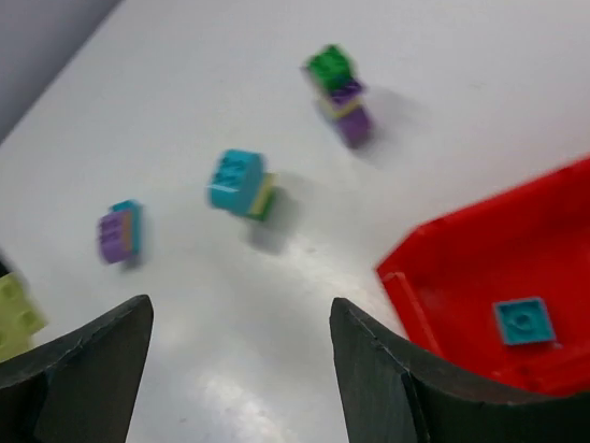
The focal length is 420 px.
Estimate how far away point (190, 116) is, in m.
0.542
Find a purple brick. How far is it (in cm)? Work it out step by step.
Pixel: (355, 126)
Opposite edges: (341, 136), (369, 119)
Size in the image = √((369 − 341)² + (136 − 119)²) = 33 px
Real size ≈ 3.2 cm
Distance = focal length × real size ÷ size in the image = 420 × 3.2 ÷ 33 = 40.7 cm
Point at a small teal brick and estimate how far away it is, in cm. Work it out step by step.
Pixel: (235, 184)
Opposite edges: (225, 209), (246, 152)
Size in the image = √((246 − 225)² + (209 − 152)²) = 61 px
Real size ≈ 5.7 cm
Distance = focal length × real size ÷ size in the image = 420 × 5.7 ÷ 61 = 39.2 cm
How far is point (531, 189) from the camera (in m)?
0.289
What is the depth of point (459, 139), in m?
0.400
